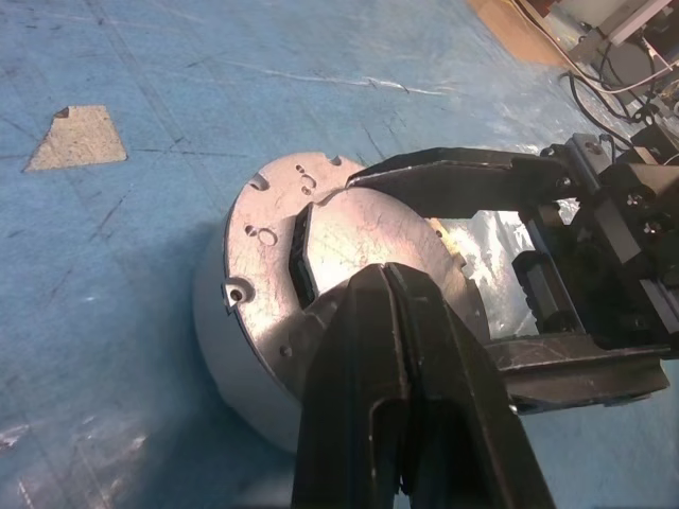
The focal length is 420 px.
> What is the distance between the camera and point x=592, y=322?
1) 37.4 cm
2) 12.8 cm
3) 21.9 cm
2
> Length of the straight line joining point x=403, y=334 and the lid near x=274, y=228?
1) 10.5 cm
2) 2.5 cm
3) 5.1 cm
3
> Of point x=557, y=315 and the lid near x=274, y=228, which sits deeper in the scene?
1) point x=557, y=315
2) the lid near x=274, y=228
1
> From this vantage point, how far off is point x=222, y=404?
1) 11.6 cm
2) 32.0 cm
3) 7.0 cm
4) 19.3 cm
1
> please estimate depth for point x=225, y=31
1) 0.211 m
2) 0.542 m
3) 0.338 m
1
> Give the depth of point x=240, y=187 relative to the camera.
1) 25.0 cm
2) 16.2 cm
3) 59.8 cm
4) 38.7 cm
2
